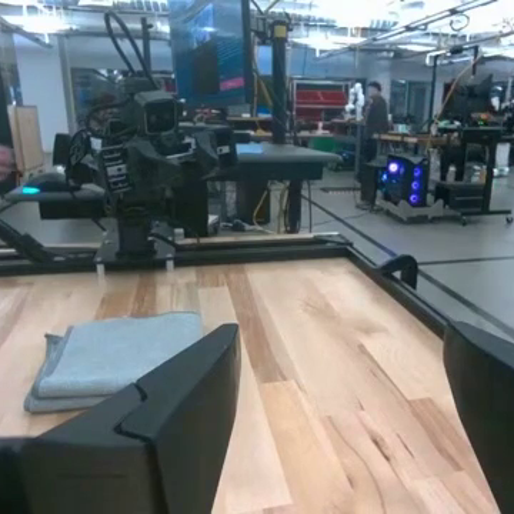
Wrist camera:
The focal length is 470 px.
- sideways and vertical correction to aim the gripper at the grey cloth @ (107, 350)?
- 8.0 inches left and 7.6 inches down, roughly.
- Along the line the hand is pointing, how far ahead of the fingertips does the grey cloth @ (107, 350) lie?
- About 12.1 inches.
